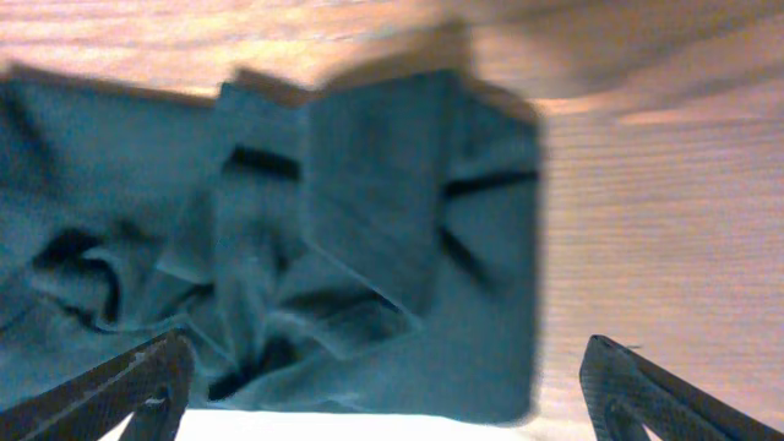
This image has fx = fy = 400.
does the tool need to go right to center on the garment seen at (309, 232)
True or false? False
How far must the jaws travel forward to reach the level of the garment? 9.2cm
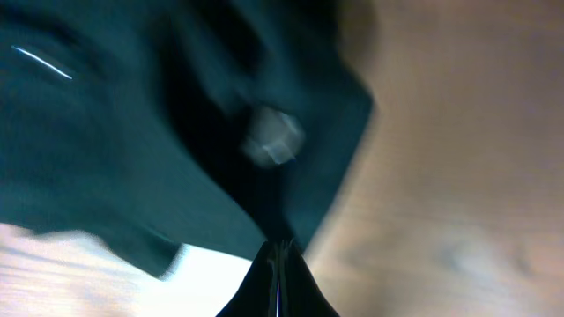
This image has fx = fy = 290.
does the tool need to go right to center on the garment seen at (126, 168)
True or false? False
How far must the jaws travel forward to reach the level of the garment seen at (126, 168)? 11.9cm
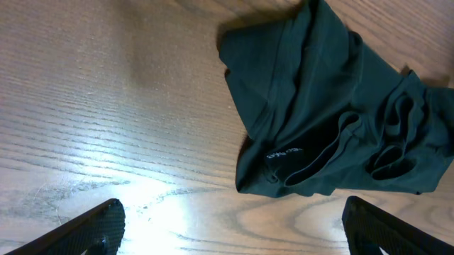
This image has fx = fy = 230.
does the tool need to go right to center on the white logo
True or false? True
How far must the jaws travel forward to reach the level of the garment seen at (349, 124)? 20.4cm
